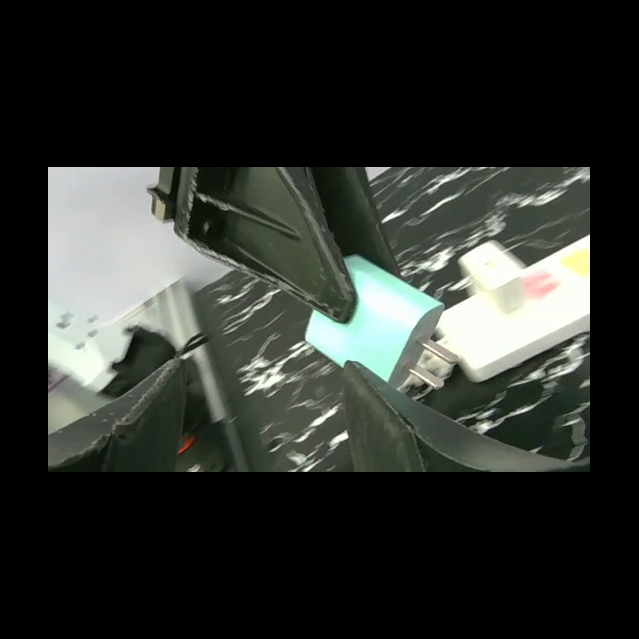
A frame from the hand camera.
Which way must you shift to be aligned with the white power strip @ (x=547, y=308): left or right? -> Right.
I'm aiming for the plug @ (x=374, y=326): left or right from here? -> Right.
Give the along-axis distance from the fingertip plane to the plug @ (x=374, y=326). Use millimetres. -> 22mm.
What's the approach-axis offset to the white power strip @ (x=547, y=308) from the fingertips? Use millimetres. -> 184mm.
